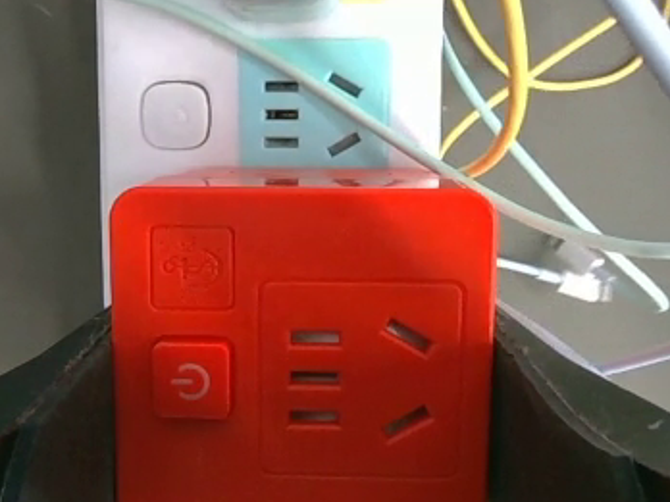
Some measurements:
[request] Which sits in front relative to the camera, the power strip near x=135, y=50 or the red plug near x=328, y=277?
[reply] The red plug
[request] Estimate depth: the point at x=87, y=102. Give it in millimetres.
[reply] 187 mm
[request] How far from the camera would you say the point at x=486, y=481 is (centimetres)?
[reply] 11.9 cm
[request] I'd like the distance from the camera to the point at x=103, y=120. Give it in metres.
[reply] 0.162 m
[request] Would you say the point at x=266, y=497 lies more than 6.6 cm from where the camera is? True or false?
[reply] True
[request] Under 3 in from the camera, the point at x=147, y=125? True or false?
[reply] False
